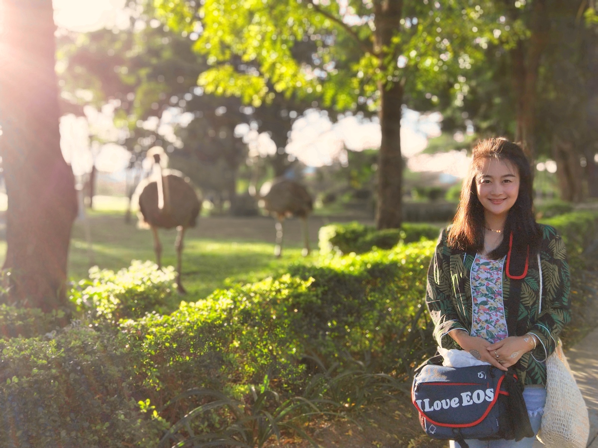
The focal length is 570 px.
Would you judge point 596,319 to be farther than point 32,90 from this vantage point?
Yes

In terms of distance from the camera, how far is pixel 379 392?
420 centimetres

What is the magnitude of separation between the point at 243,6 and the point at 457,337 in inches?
344

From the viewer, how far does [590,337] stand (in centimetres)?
625

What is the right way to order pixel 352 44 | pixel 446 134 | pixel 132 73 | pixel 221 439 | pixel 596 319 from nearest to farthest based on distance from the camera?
1. pixel 221 439
2. pixel 596 319
3. pixel 352 44
4. pixel 132 73
5. pixel 446 134

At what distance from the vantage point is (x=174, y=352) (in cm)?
356

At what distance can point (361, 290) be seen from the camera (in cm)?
505

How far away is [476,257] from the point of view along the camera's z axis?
275 centimetres

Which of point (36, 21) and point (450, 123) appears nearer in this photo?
point (36, 21)

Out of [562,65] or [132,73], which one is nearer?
[562,65]

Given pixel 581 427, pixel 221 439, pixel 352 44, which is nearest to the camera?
pixel 581 427

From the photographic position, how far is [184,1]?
37.2 ft

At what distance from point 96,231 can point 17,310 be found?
20.7 m

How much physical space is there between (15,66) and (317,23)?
257 inches

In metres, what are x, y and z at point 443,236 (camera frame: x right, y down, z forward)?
(0.73, 0.06, 2.90)

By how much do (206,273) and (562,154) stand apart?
19.8 meters

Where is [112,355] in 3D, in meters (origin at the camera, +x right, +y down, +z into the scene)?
(-1.09, 0.77, 3.33)

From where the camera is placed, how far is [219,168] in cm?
4281

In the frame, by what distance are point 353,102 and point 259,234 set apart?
11969mm

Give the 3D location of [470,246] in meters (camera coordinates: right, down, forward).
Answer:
(0.82, 0.11, 2.74)

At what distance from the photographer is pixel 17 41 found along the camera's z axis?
539 centimetres

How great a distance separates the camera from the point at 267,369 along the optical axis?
4152 millimetres

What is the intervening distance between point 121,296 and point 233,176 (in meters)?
34.9
